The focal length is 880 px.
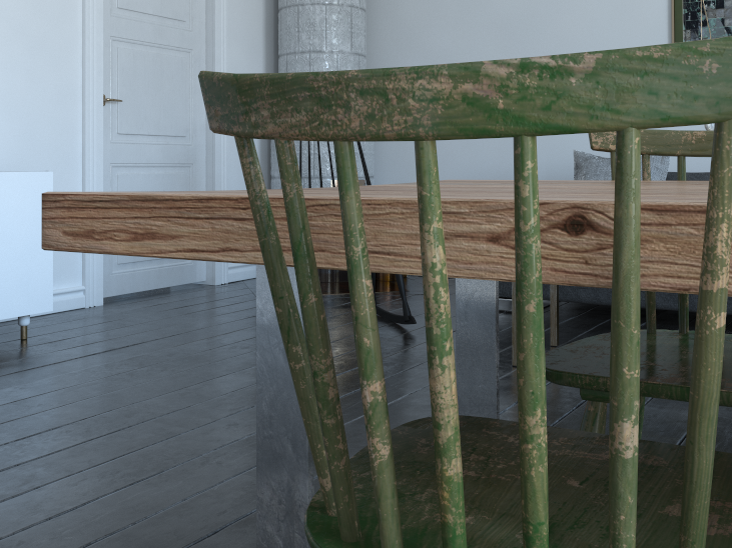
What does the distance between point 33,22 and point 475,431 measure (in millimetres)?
4022

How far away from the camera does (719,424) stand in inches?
103

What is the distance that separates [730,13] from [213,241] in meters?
4.84

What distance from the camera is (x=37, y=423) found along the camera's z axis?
2650 mm

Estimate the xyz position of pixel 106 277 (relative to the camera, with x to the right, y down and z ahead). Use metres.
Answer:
(-1.45, 0.02, 4.97)

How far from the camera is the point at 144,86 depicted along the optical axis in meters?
5.09

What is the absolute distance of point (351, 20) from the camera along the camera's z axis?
5698 millimetres

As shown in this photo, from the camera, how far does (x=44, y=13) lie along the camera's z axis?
14.4 ft

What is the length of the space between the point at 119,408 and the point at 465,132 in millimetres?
2442

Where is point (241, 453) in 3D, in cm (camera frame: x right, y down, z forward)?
(-32, 46, 237)

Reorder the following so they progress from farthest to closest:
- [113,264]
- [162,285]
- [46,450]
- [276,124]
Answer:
[162,285], [113,264], [46,450], [276,124]

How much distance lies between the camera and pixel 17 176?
3.69 meters

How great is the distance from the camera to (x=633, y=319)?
568mm

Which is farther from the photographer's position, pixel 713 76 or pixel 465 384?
pixel 465 384

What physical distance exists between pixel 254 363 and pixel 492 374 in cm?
191

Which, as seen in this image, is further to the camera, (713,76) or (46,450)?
(46,450)

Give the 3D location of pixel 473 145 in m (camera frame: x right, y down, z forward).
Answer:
(0.71, -0.85, 5.79)

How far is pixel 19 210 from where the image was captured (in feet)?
12.2

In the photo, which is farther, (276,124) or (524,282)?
(276,124)

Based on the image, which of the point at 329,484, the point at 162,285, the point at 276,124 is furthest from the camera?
the point at 162,285

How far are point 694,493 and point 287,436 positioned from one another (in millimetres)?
610

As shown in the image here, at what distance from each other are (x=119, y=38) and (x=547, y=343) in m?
2.93

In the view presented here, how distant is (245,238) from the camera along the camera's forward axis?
0.81 metres
